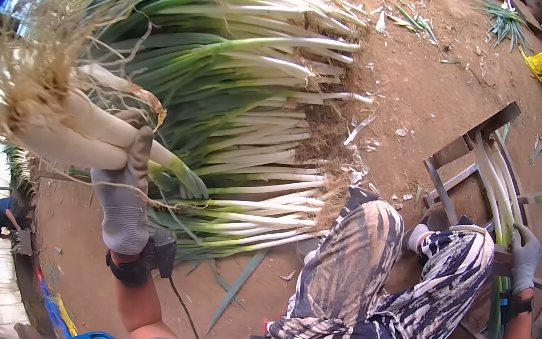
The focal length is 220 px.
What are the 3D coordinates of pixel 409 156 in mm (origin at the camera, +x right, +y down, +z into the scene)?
(477, -54, 650)

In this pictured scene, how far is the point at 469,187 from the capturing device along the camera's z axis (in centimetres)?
55.3

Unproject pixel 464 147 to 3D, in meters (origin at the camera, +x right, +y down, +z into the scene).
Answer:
(0.393, -0.059, 0.317)

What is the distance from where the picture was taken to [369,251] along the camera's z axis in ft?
0.94

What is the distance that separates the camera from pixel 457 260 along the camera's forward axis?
0.806ft

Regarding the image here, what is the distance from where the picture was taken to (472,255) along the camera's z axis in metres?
0.22

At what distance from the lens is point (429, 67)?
0.67 meters

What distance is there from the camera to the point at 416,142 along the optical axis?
25.58 inches

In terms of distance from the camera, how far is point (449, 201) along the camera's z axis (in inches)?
16.71

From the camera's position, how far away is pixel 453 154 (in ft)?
1.19

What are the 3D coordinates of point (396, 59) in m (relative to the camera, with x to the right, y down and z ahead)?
(0.503, -0.470, 0.713)

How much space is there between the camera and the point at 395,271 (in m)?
0.59
